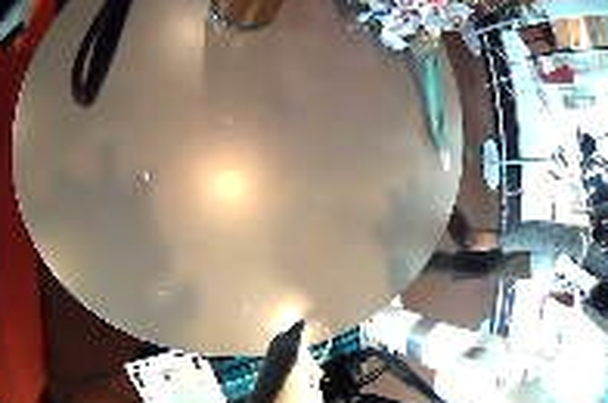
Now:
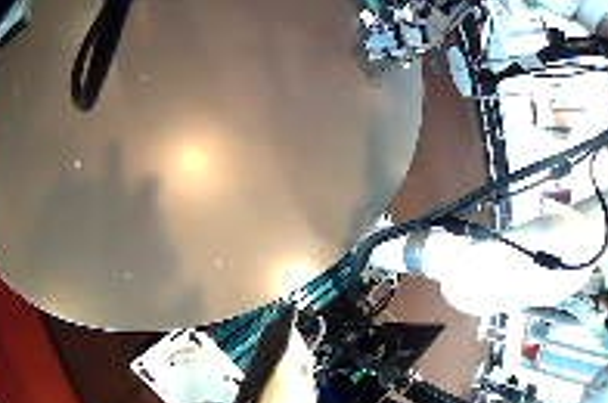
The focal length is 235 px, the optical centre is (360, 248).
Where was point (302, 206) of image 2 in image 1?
[331, 276]
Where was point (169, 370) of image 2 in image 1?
[162, 382]
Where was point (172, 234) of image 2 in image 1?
[213, 270]
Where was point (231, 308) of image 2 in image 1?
[243, 349]
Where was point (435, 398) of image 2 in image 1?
out of view
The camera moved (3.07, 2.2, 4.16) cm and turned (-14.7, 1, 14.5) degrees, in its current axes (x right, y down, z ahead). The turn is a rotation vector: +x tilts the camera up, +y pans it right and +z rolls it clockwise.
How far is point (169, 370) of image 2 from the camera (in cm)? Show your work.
In image 1: (162, 382)
Lens distortion: too large to triangulate
Estimated depth ≈ 25.9 cm
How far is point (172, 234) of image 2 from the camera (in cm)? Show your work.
In image 1: (213, 270)
Lens distortion: too large to triangulate
Estimated depth ≈ 21.9 cm
